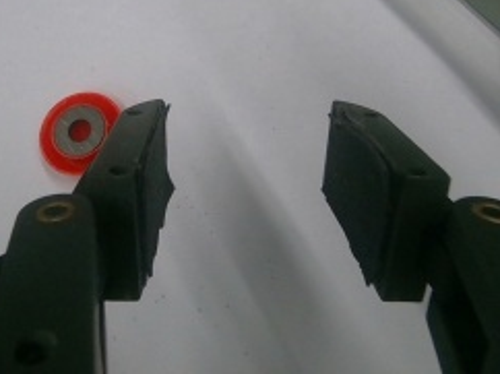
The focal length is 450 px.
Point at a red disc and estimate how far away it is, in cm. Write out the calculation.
Location: (79, 118)
Opposite edges: (54, 165), (95, 93)
Apparent size = √((95 − 54)² + (165 − 93)²) = 83 px
Physical size ≈ 2.7 cm
Distance from the camera = focal length × physical size ÷ apparent size = 450 × 2.7 ÷ 83 = 14.6 cm
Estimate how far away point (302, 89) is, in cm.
15.3
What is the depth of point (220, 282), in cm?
13.4
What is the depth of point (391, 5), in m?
0.162
